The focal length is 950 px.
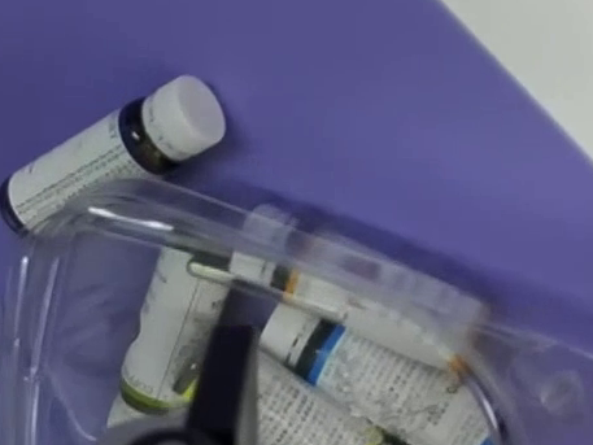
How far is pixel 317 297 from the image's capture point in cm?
27.3

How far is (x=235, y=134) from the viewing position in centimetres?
29.2

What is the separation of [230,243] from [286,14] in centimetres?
6.8

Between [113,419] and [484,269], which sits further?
[113,419]

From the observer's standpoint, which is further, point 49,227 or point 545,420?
point 49,227

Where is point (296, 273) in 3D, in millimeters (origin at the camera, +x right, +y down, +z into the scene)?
(0, 15, 272)

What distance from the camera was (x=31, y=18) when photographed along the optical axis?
306 millimetres

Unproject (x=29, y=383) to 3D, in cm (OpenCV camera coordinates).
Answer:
(-9.4, 5.7, 33.8)

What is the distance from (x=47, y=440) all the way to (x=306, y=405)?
0.12 metres

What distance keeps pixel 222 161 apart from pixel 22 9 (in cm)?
8.0

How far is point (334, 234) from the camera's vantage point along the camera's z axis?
27.9 cm

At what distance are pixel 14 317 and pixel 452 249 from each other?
0.532 ft

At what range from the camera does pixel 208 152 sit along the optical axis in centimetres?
29.8

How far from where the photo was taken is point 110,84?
30.3 centimetres

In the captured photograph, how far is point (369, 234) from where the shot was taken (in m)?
0.29

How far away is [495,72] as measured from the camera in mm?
256

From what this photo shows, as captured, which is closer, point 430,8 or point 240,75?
point 430,8

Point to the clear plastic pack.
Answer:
[140, 214]
